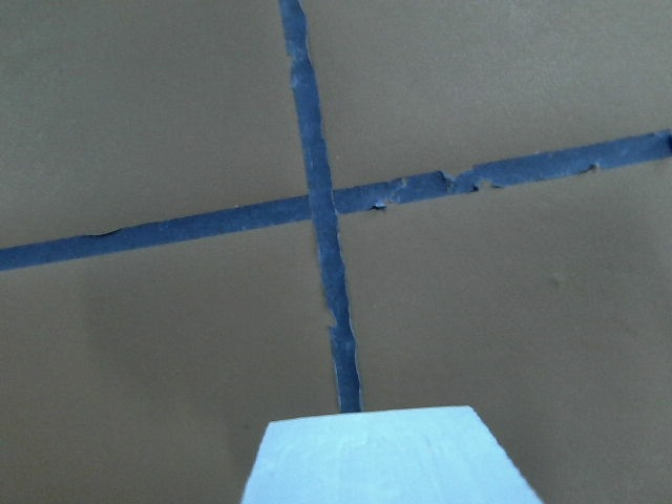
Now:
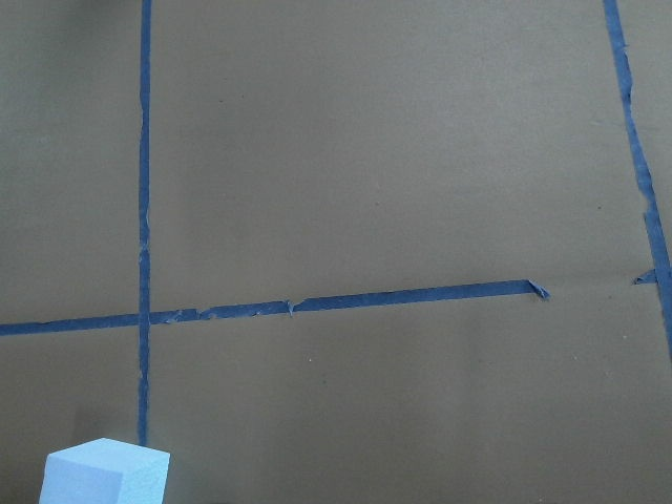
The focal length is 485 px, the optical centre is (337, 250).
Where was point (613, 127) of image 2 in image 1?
out of view
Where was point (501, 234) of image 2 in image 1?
out of view
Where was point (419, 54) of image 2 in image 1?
out of view
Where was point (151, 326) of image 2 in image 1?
[342, 216]
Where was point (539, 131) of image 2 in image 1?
out of view
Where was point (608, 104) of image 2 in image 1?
out of view
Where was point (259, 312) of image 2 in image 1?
[596, 163]
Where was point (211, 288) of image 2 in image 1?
[470, 123]
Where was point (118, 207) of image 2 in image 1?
out of view
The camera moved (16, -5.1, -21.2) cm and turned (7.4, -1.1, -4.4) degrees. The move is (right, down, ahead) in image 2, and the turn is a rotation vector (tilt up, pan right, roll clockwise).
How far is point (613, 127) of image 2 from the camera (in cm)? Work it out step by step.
In image 1: out of view, so can't triangulate
Depth by eye ≈ 36.1 cm
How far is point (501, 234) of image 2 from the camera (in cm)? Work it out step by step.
In image 1: out of view, so can't triangulate
Depth by eye ≈ 36.3 cm
